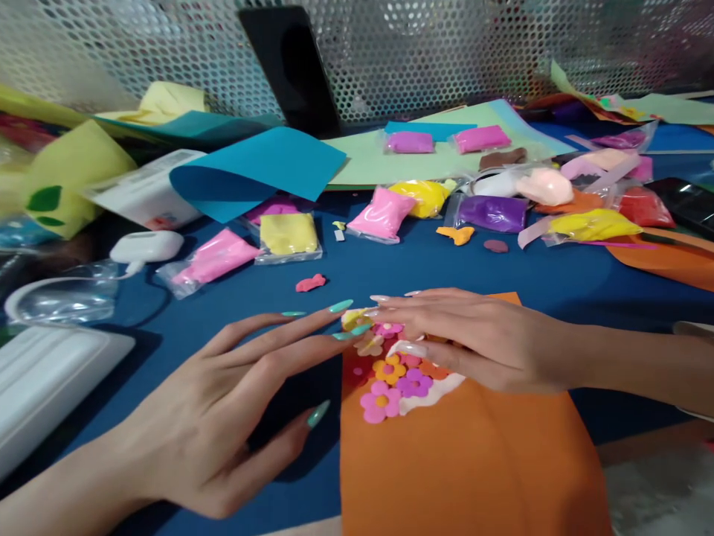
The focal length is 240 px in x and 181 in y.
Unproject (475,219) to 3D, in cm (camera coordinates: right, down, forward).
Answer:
(12.4, -6.8, 22.9)

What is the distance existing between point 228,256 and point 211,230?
0.081m

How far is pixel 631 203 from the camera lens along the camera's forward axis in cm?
19.4

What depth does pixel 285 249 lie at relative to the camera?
0.253 metres

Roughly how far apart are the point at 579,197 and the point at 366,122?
384 mm

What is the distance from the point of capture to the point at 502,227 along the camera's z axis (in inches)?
8.59

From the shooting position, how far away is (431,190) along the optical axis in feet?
0.783

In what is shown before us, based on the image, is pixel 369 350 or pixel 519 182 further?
pixel 519 182

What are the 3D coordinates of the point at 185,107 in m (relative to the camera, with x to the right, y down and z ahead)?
(-0.219, -0.283, 0.374)

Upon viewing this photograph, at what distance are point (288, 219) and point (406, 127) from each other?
29.4 cm

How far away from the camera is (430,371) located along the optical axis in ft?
0.515

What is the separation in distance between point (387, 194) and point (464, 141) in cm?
19.1

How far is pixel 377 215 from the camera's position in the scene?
0.233m

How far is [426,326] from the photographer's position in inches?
5.03

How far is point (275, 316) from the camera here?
0.558 feet

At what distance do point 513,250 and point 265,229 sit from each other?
9.88 inches

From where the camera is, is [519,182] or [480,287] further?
[519,182]

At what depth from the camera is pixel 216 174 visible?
260mm

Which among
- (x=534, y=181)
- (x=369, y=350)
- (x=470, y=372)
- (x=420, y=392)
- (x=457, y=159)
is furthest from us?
(x=457, y=159)

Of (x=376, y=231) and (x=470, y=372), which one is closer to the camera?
(x=470, y=372)

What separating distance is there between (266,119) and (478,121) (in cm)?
31.3

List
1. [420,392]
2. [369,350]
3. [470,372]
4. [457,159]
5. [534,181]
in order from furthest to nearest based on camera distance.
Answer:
[457,159], [534,181], [369,350], [420,392], [470,372]

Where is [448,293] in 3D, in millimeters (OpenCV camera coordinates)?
(69, 26, 168)
